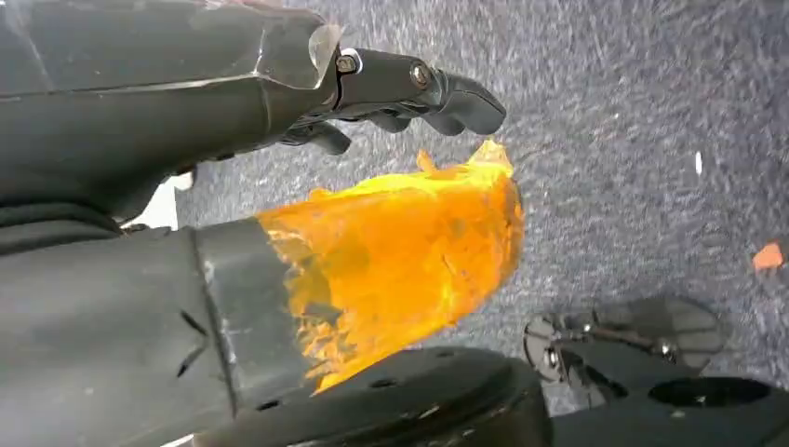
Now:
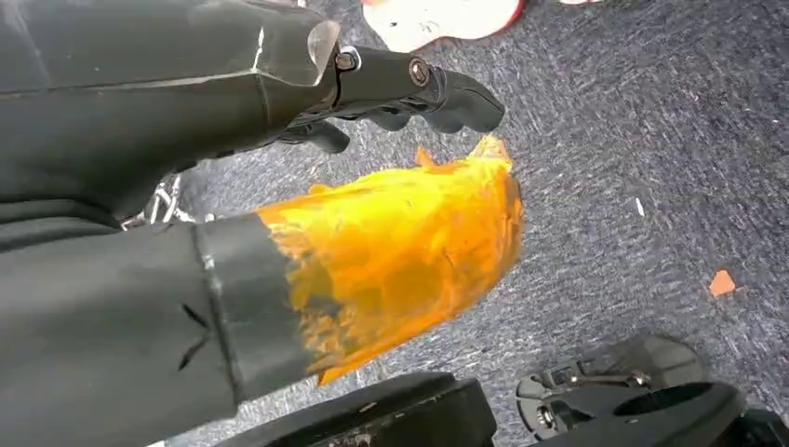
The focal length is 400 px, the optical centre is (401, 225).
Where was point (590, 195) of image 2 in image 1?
[645, 142]
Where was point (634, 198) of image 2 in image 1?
[694, 153]
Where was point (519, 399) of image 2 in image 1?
[526, 336]
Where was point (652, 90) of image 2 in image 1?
[753, 26]
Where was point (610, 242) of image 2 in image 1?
[656, 196]
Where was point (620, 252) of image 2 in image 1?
[663, 209]
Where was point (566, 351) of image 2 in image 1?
[582, 298]
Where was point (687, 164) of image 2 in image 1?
[768, 121]
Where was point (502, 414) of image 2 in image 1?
[507, 347]
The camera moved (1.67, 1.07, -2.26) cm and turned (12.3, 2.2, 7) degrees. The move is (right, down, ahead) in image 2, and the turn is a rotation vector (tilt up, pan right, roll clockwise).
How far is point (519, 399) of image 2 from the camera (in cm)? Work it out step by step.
In image 1: (526, 336)
Lens distortion: small
Without the rotation = (526, 336) rotated by (-12.3, -2.2, -7) degrees = (538, 417)
Disparity in x = 538 - 519 = 19 px
Pixels from centre = 538 - 401 = 137 px
Depth = (focal length * move right - pixels from centre * move ahead) / disparity = (400 * 1.67 - 137 * (-2.26)) / 19 = (668 - (-309.62)) / 19 = 977.62 / 19 = 51.5 cm
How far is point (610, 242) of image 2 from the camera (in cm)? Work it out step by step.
In image 1: (656, 196)
Lens distortion: small
Without the rotation = (656, 196) rotated by (-12.3, -2.2, -7) degrees = (635, 252)
Disparity in x = 635 - 610 = 25 px
Pixels from centre = 635 - 401 = 234 px
Depth = (focal length * move right - pixels from centre * move ahead) / disparity = (400 * 1.67 - 234 * (-2.26)) / 25 = (668 - (-528.84)) / 25 = 1196.84 / 25 = 47.9 cm
